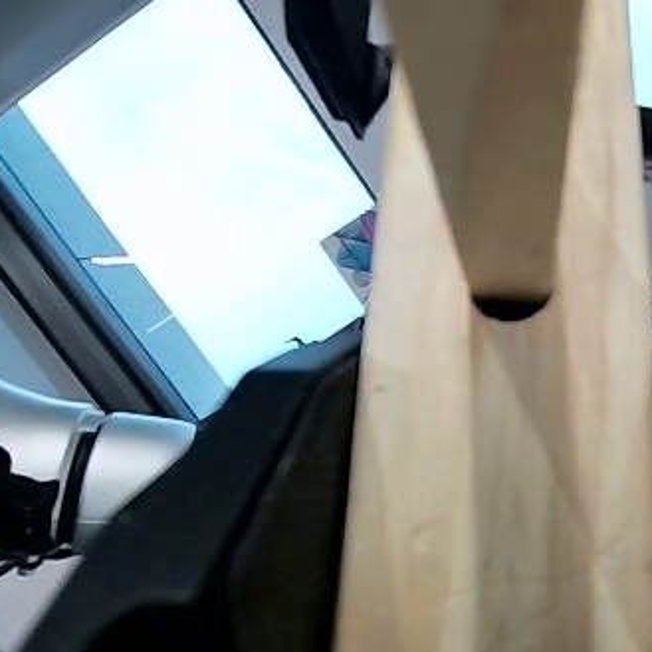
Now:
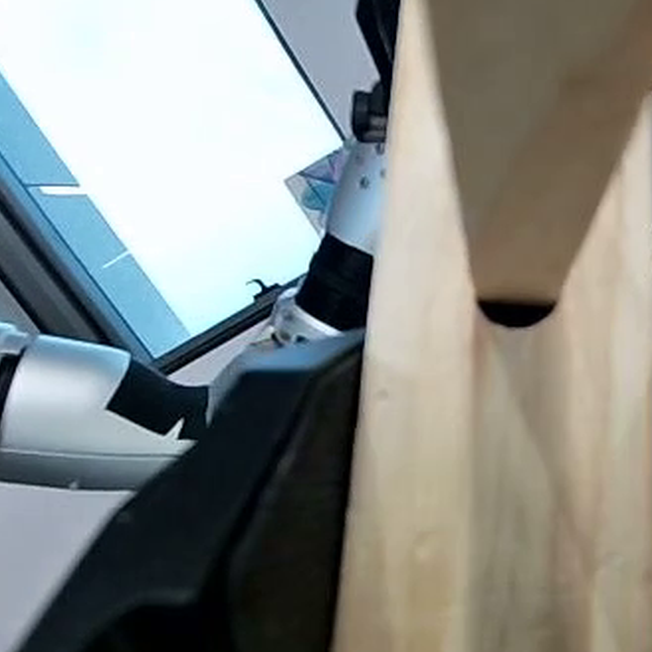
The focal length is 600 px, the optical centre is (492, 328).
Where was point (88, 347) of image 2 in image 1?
[157, 421]
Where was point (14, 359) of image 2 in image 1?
[92, 437]
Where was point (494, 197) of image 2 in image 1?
moved
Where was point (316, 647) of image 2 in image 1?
on the gripper
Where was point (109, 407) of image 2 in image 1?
hidden
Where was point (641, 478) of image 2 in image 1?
moved
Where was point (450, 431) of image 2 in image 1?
moved
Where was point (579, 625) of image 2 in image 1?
moved
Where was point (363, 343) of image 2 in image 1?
on the gripper
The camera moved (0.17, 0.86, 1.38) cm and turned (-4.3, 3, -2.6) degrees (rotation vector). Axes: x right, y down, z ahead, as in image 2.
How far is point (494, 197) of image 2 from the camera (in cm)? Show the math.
In image 1: it moved, so can't triangulate
Depth ≈ 6.5 cm
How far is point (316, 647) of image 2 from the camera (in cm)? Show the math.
In image 1: it moves with the camera, so can't triangulate
Depth ≈ 7.1 cm
